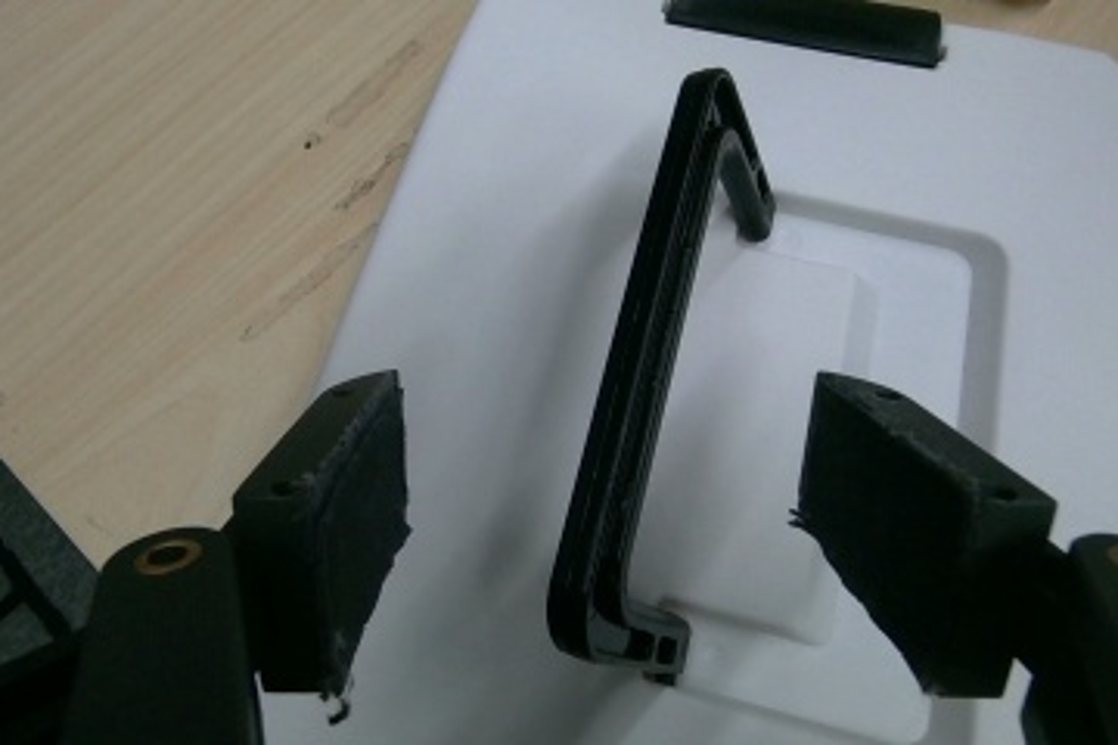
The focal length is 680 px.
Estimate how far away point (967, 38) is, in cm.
17.2
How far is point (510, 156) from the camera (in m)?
0.169
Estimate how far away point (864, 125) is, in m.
0.166
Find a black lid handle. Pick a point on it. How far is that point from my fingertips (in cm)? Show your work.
Where the fingertips would meet: pixel (604, 417), depth ≈ 11.4 cm
Black lid handle: pixel (656, 374), depth ≈ 10.7 cm
Forward = object depth − fingertip depth = 10.7 − 11.4 = -0.7 cm
Right of the fingertips ≈ 0.8 cm
Down from the fingertips ≈ -0.7 cm
Distance = √(forward² + right² + down²) = √((-0.7)² + 0.8² + (-0.7)²) = 1.3 cm
